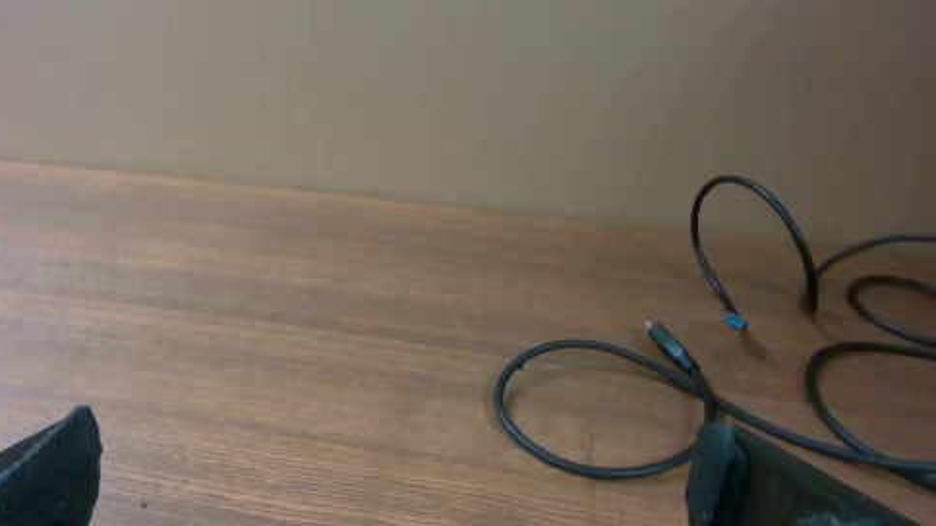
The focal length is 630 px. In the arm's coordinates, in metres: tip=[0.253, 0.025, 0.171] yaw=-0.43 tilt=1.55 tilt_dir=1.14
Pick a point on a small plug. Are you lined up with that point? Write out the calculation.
Small plug: at (670, 347)
Where the gripper would land if lowered straight down: below the picture
Error right in the picture ≈ 0.185 m
Error up in the picture ≈ 0.270 m
Picture right, in the arm's axes = (cos(yaw), sin(yaw)) = (cos(-0.43), sin(-0.43)) = (0.909, -0.417)
Picture up, in the arm's axes = (-sin(yaw), cos(yaw)) = (0.417, 0.909)
Move = error right · picture right + error up · picture up = 0.185 · (0.909, -0.417) + 0.270 · (0.417, 0.909) = (0.281, 0.168) m
Goal = tip + move = (0.253, 0.025) + (0.281, 0.168) = (0.534, 0.193) m
Distance to move = √(0.281² + 0.168²) = 0.327 m
Lined up (within 0.02 m)? 0.327 ≥ 0.02, so no
